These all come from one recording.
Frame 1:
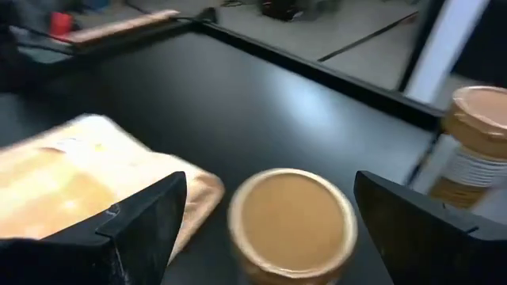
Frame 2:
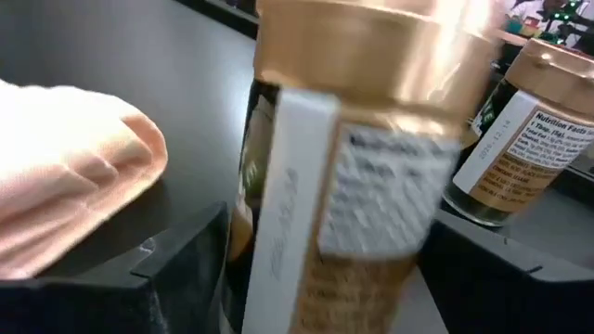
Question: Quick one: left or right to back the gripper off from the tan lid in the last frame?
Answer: left

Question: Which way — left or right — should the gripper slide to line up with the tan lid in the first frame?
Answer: right

